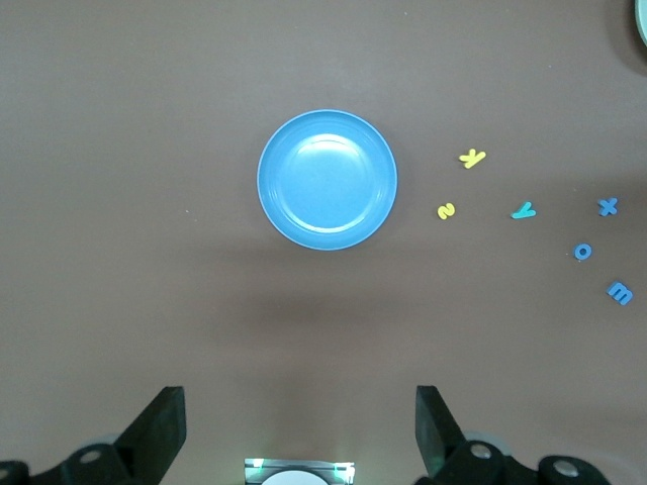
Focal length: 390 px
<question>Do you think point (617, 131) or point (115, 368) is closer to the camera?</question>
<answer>Point (617, 131)</answer>
